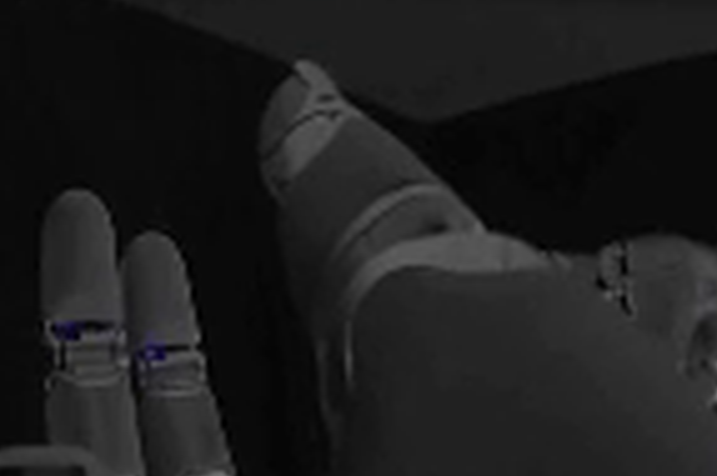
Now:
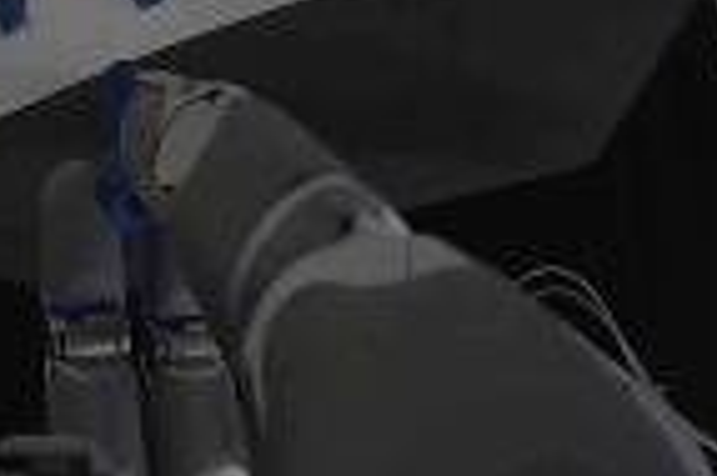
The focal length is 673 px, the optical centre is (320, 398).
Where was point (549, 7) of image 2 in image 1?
out of view
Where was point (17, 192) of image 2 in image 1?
[420, 17]
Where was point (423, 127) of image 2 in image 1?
out of view
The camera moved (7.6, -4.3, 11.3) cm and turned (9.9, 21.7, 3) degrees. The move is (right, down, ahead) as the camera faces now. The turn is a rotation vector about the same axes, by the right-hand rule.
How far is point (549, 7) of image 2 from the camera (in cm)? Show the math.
In image 1: out of view, so can't triangulate
Estimated depth ≈ 35.1 cm
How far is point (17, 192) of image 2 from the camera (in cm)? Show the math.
In image 1: (420, 17)
Lens distortion: too large to triangulate
Estimated depth ≈ 42.5 cm
